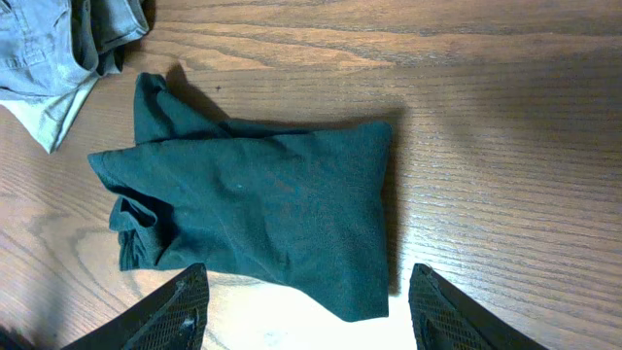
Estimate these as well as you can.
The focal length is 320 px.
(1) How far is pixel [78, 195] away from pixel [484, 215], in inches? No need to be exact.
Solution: Around 18 inches
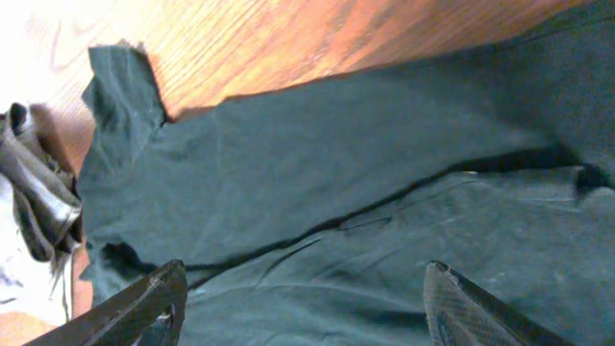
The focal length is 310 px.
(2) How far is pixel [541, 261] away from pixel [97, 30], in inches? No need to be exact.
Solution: Around 18 inches
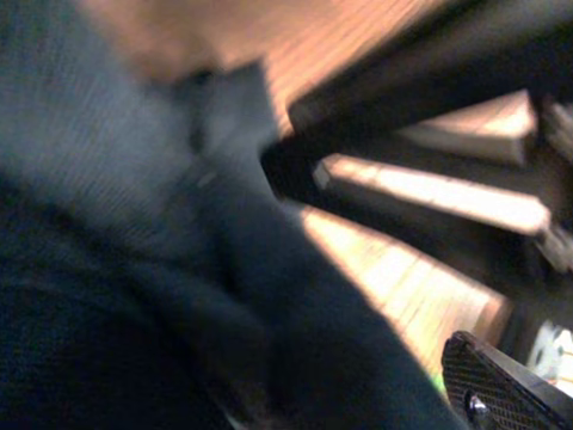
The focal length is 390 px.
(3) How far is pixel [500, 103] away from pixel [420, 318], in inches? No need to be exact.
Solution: Around 9 inches
